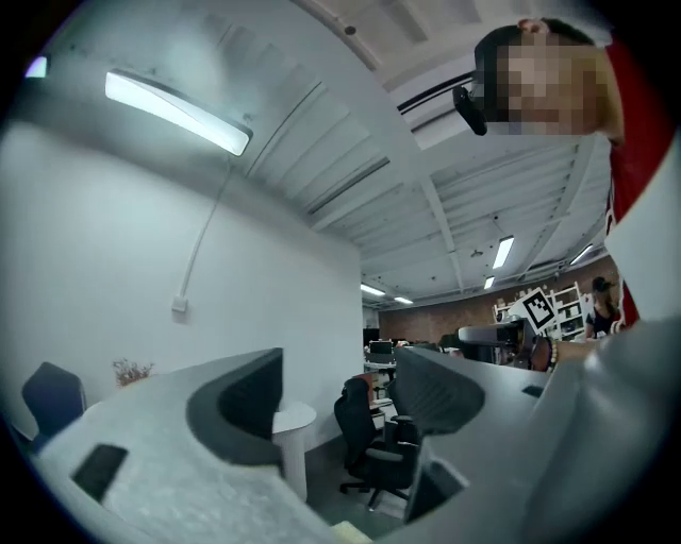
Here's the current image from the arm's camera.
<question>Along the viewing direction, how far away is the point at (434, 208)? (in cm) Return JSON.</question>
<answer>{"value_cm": 153.0}</answer>
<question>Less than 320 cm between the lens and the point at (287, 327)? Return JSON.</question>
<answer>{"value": true}</answer>
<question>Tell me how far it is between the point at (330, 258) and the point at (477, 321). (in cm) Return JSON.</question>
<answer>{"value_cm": 530.9}</answer>
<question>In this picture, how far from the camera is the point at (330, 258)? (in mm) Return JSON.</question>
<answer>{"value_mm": 2063}</answer>
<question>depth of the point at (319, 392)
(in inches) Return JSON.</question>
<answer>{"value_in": 55.0}</answer>
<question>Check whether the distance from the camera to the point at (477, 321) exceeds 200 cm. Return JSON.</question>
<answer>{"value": true}</answer>
